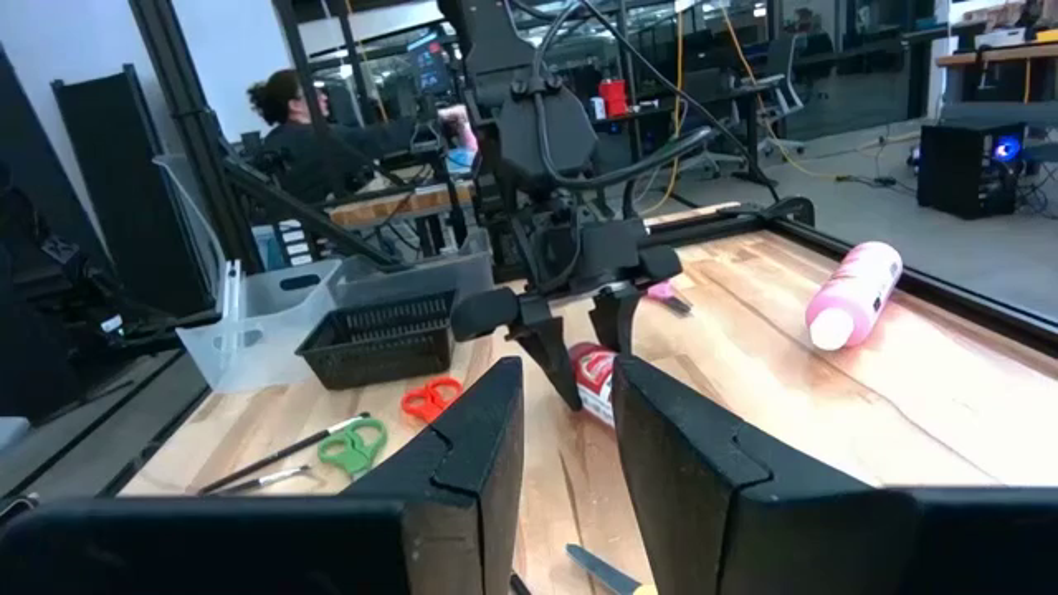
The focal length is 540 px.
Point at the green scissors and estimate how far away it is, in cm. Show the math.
Position in the image: (343, 452)
Opposite edges: (331, 464), (385, 430)
Size in pixels = sqrt((385 - 331)^2 + (464 - 430)^2) = 64 px
Actual size ≈ 4.9 cm
Depth = focal length * actual size / size in pixels = 540 * 4.9 / 64 = 41.3 cm
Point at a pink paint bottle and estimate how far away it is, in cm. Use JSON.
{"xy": [847, 304], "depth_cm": 42.2}
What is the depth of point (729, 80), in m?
3.878
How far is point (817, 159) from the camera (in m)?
4.426
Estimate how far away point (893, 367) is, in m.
0.404
